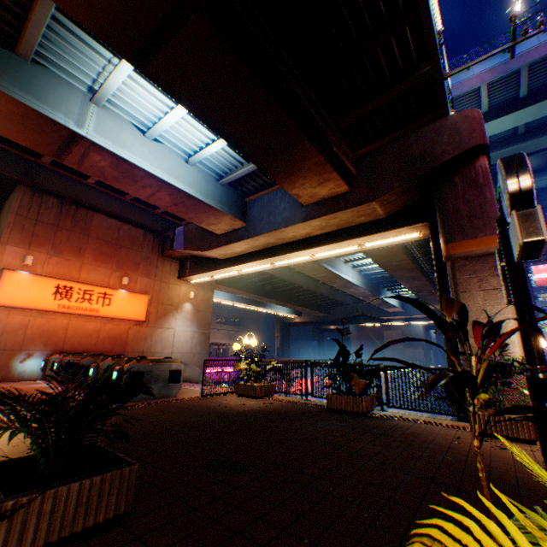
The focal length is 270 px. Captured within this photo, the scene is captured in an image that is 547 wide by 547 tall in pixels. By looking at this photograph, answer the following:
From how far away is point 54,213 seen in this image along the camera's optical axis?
45.3 ft

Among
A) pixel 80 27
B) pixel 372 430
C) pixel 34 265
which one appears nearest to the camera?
pixel 372 430

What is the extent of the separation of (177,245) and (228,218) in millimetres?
5711

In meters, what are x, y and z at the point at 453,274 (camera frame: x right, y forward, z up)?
(5.49, 8.35, -0.04)

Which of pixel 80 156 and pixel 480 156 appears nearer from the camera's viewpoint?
pixel 480 156

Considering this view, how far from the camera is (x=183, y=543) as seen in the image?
223 cm

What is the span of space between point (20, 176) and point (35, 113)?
777 centimetres

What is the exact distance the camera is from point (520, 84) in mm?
23484

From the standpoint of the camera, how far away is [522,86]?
2367 centimetres

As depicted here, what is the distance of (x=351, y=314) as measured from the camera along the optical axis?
141 feet

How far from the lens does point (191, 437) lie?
16.3 feet

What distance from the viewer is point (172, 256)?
18.6m

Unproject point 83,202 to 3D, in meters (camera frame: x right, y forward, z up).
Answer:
(-10.50, 15.10, 3.89)

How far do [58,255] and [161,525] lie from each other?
15.2 m

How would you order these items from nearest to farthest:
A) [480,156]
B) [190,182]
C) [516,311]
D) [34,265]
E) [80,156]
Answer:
[516,311], [480,156], [80,156], [190,182], [34,265]

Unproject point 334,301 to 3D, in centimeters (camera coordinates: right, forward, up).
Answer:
(938, 4200, -427)

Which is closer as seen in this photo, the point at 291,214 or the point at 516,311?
the point at 516,311

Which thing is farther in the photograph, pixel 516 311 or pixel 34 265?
pixel 34 265

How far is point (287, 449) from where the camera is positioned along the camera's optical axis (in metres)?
4.45

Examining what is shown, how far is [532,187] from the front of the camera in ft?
6.89

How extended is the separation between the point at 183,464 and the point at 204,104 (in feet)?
25.6

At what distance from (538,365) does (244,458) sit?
12.6ft

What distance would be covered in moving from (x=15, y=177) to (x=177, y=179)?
8.74 m
